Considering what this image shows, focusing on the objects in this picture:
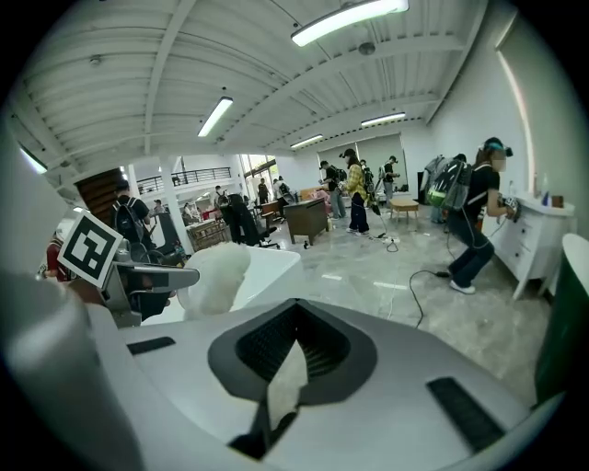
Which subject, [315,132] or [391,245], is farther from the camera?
[315,132]

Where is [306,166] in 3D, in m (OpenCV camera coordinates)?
(0.418, -2.871, 5.758)

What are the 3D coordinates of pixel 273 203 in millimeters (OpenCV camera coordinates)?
(-776, -979, 4663)

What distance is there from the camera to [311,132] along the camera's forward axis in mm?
3720

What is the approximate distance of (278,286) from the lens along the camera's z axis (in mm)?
705

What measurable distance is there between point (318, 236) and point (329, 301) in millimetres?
1713

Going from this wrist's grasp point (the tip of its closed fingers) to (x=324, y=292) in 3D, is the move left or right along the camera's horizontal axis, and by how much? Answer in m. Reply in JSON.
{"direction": "right", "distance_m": 0.277}

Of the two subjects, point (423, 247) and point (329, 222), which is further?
point (329, 222)

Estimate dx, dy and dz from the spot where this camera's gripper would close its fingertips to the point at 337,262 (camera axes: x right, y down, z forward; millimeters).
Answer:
(530, 336, 1613)

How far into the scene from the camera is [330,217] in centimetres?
388.7

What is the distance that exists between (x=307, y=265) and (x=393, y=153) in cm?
525.0

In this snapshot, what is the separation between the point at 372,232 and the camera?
2.42 metres

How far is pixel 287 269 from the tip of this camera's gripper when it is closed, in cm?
67.4

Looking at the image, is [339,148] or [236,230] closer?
[236,230]

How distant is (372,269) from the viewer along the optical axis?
1.41m

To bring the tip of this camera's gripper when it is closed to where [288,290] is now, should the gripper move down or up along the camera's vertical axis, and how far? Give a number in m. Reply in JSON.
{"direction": "down", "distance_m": 0.284}

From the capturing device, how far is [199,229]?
2728 millimetres

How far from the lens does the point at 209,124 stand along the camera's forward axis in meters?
1.83

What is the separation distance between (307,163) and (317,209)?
13.385 feet

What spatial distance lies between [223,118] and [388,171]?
4.59m

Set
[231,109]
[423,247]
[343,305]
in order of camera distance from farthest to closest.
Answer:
[231,109]
[423,247]
[343,305]

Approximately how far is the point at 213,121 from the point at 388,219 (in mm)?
4073

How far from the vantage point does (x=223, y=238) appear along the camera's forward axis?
323.1 cm

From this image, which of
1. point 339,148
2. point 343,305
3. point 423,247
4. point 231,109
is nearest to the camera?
point 343,305

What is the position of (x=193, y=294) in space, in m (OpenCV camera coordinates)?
(-0.164, 0.100, 0.181)

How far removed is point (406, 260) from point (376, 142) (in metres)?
4.99

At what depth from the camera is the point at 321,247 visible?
2247 mm
